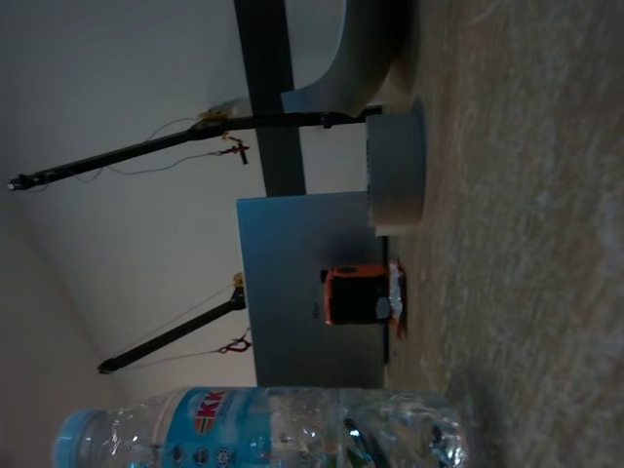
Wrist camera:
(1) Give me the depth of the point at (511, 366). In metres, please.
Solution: I'd say 0.070 metres.
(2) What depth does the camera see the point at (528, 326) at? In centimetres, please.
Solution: Its depth is about 6.5 centimetres.
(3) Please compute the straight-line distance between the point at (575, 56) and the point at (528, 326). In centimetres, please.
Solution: My estimate is 5.2 centimetres.
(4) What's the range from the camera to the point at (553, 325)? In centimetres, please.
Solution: About 8.2 centimetres from the camera.
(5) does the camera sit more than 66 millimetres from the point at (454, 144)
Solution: yep
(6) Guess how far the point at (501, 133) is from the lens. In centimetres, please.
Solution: It's 7.9 centimetres away.
